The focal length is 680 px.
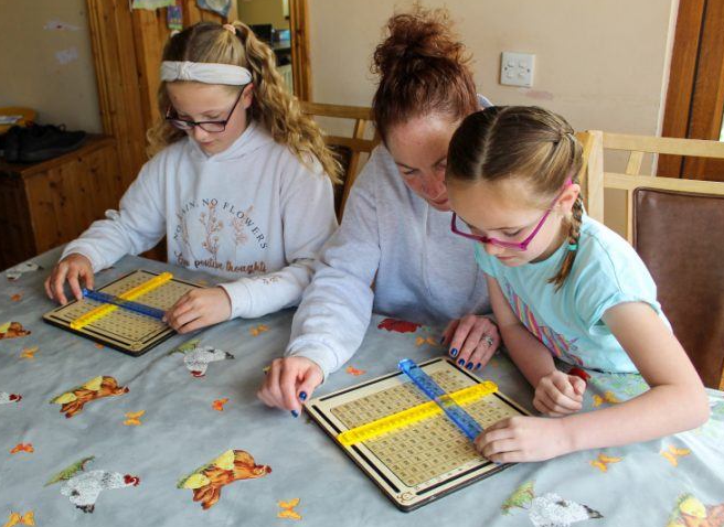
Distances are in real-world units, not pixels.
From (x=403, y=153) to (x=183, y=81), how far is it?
594 mm

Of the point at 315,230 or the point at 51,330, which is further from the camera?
the point at 315,230

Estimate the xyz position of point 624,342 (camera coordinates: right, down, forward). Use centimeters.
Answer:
(34, 10, 90)

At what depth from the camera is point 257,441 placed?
919mm

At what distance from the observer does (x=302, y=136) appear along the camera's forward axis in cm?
157

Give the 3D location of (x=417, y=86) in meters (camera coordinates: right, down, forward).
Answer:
(0.09, -0.27, 1.04)

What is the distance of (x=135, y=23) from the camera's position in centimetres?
260

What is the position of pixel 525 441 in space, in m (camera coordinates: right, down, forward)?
(0.20, 0.22, 0.84)

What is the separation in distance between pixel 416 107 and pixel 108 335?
0.67 m

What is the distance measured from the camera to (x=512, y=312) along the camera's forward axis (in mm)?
1141

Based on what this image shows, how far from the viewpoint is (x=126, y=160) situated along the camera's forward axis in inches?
111

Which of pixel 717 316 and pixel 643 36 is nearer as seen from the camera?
pixel 717 316

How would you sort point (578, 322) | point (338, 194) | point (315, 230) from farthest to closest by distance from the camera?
point (338, 194) → point (315, 230) → point (578, 322)

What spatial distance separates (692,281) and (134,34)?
2192 mm

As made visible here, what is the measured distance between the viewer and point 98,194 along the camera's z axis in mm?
2820

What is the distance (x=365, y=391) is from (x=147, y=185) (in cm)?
92

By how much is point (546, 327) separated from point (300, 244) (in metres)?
0.63

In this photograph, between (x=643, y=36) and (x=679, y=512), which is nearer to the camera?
(x=679, y=512)

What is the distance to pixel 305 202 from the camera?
1510 mm

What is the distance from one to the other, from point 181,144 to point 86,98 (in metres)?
1.43

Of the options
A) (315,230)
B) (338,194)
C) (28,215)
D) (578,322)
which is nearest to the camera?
(578,322)

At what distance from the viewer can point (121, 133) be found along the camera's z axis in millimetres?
2786

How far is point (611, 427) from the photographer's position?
85 cm
